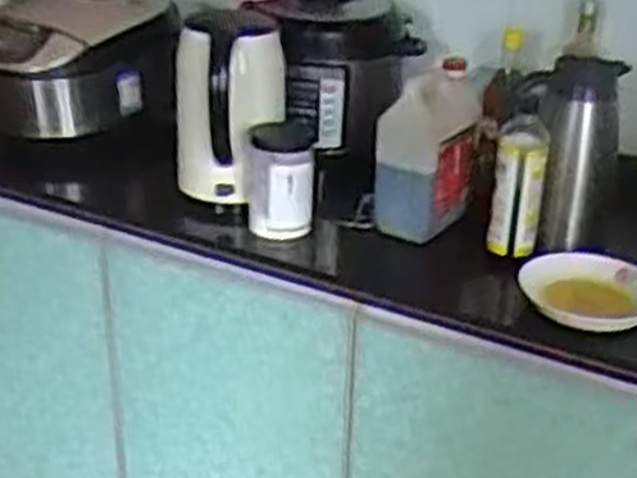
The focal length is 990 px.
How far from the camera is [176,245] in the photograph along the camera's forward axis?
1381 millimetres

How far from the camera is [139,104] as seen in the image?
5.128ft

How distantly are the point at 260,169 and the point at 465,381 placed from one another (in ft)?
1.257

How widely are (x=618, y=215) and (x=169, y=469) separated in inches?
31.25

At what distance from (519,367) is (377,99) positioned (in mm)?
488

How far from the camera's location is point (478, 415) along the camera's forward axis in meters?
1.281

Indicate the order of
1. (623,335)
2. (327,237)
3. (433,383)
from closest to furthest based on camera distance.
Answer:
(623,335), (433,383), (327,237)

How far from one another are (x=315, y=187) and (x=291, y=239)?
7.8 cm

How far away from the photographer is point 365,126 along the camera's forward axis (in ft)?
4.781

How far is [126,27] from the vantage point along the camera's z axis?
1.633 m

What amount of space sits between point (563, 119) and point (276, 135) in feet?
1.249

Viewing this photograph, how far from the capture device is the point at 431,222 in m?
1.381

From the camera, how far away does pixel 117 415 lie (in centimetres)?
159.1

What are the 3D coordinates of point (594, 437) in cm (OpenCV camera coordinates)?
(34.4, 24.9, 120.3)

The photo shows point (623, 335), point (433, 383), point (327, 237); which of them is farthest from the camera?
point (327, 237)

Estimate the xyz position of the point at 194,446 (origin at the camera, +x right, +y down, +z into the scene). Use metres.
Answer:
(-0.188, 0.318, 1.539)

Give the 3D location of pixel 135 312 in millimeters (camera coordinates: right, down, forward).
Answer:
(-263, 107, 1483)

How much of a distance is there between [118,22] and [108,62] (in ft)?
0.331

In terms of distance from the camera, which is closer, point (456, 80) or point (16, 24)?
point (456, 80)

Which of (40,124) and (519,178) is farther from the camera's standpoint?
(40,124)

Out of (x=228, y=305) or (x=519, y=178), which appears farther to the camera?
(x=228, y=305)

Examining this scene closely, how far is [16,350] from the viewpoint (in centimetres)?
165.5

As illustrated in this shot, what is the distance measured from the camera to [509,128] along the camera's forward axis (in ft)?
4.230
